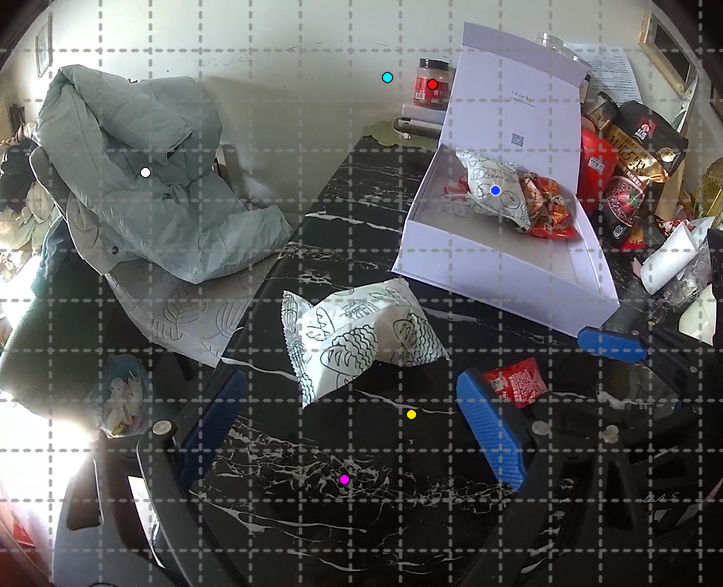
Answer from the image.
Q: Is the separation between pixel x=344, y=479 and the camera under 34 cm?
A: Yes
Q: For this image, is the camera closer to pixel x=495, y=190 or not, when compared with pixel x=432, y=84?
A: Yes
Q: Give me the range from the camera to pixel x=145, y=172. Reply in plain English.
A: Roughly 44.9 cm from the viewpoint.
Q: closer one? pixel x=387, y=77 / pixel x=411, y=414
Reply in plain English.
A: Pixel x=411, y=414 is nearer.
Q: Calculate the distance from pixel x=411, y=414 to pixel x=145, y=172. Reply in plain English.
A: It's about 67.1 cm.
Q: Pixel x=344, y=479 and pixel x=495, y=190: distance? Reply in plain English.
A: Roughly 30.9 cm.
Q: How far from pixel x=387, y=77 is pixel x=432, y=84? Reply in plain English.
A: Around 11.7 cm, point to point.
